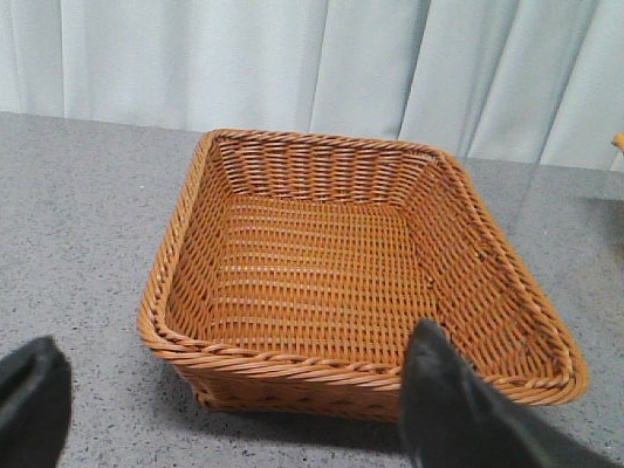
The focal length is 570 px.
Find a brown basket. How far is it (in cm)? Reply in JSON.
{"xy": [308, 250], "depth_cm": 48.8}
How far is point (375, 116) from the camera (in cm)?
72.8
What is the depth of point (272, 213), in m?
0.55
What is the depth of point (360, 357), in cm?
37.9
